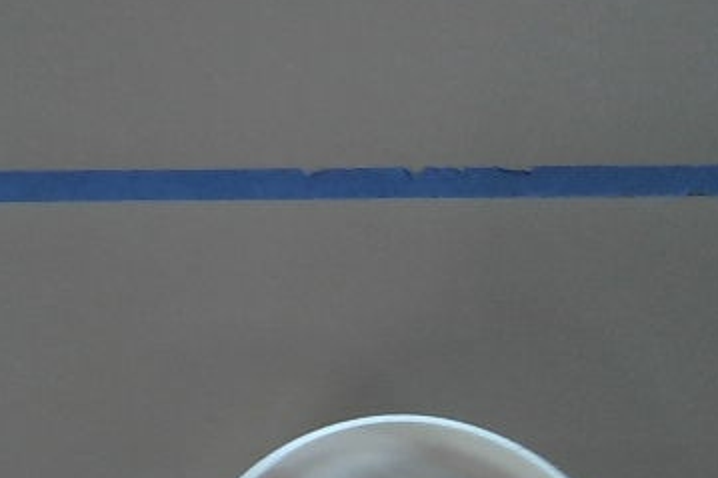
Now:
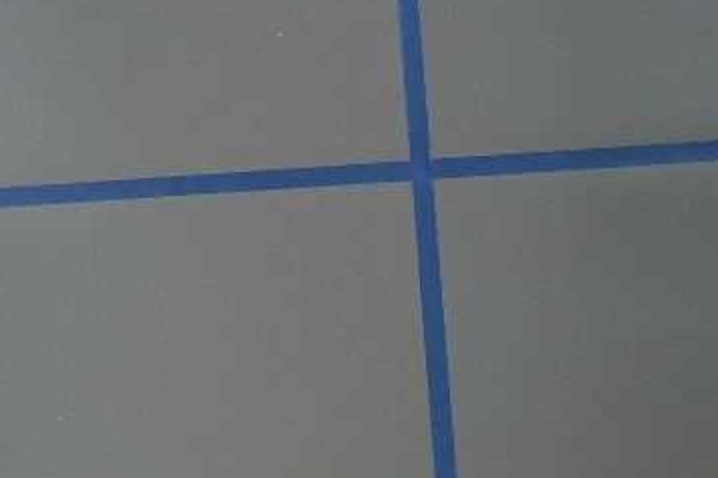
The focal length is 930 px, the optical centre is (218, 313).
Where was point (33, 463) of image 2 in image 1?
out of view
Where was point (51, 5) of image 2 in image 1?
out of view
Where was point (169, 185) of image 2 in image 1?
out of view
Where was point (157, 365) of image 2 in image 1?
out of view
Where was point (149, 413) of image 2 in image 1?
out of view
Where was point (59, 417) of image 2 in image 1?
out of view
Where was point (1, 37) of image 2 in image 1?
out of view
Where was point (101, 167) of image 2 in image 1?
out of view
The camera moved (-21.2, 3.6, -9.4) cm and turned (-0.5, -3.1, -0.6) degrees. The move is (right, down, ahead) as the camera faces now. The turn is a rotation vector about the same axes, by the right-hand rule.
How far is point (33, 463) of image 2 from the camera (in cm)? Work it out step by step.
Same point in image 1: out of view, so can't triangulate
Depth by eye ≈ 43.2 cm
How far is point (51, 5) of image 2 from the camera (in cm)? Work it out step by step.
Same point in image 1: out of view, so can't triangulate
Depth by eye ≈ 46.2 cm
